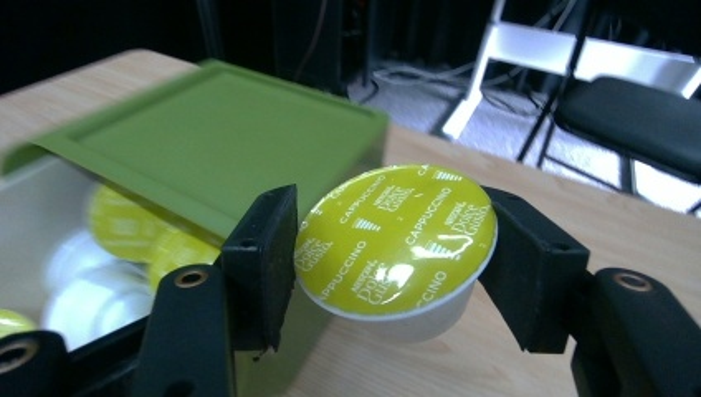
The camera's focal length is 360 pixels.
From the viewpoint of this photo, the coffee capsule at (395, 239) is 82 millimetres away.
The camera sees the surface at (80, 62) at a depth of 1041 millimetres.
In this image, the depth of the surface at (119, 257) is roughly 192 millimetres.
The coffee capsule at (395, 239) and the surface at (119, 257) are 174 millimetres apart.
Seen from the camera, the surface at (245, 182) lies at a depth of 162 millimetres.
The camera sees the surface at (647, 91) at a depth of 957 millimetres.
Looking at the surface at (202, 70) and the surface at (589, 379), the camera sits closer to the surface at (589, 379).
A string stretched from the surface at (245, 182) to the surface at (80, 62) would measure 1214 millimetres.
